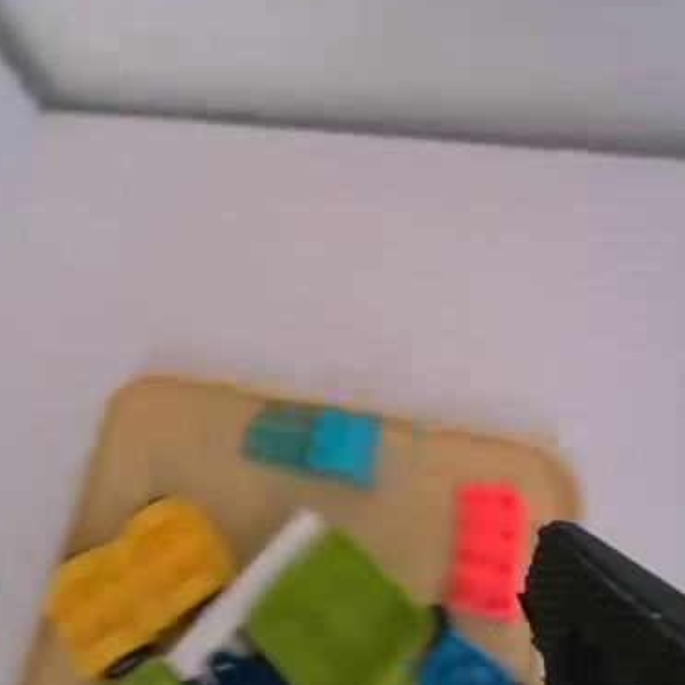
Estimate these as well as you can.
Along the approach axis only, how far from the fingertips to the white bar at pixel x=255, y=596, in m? 0.176 meters
